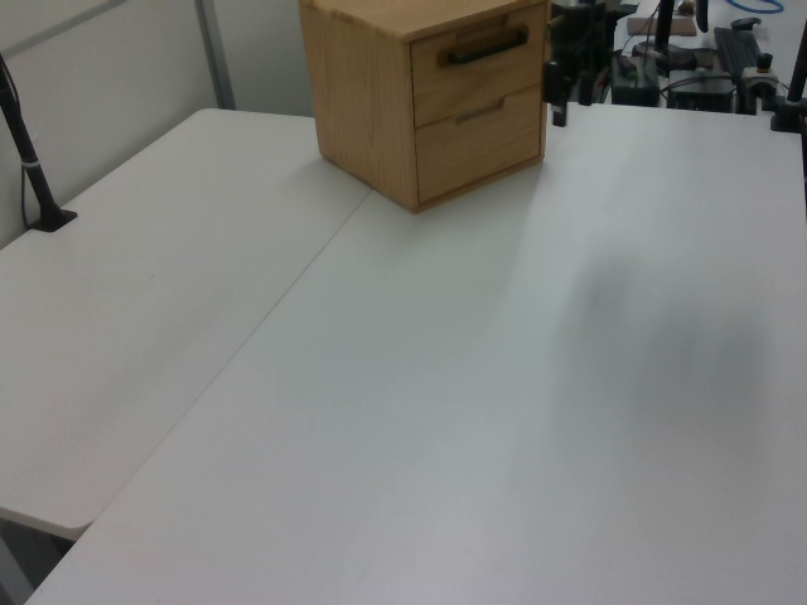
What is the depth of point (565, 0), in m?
1.034
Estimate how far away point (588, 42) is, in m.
1.070
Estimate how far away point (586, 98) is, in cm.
119.0
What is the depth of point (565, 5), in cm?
105.2
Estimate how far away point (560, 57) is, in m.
1.092
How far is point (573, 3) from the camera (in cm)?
103.2
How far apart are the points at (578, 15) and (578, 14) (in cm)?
0.2
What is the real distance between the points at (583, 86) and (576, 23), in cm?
14.3
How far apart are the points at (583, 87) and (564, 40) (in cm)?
12.5
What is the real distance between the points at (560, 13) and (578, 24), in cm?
2.9
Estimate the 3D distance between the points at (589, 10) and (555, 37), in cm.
5.7
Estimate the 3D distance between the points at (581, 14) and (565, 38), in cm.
3.9
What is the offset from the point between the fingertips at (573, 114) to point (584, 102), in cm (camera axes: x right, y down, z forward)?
2.2, -2.3, 2.0
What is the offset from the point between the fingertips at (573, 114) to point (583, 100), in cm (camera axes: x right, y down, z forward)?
2.0, -2.6, 1.9
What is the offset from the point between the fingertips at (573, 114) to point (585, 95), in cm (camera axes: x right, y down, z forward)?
2.2, -3.2, 1.2
